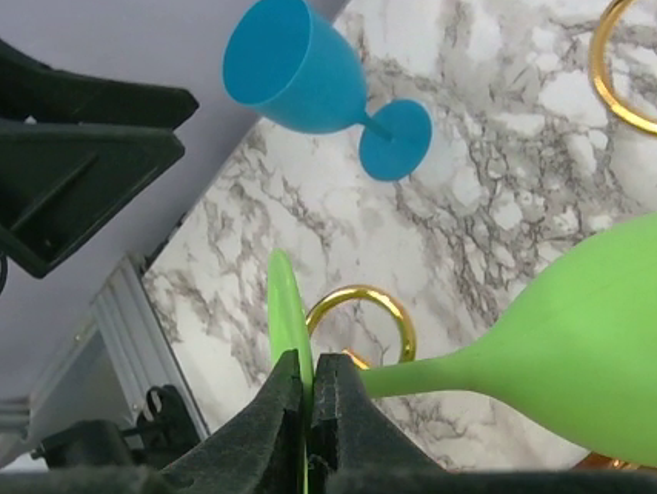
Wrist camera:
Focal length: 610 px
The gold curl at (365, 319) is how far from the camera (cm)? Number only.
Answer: 51.7
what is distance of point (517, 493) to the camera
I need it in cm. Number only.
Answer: 3.3
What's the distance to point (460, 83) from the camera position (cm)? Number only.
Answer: 50.9
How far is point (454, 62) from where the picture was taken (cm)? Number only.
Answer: 51.8
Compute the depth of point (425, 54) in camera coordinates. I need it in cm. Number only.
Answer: 53.9
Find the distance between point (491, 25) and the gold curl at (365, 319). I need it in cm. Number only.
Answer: 26.4
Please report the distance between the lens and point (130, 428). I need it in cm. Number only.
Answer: 62.2
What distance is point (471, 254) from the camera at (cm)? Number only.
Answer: 46.8
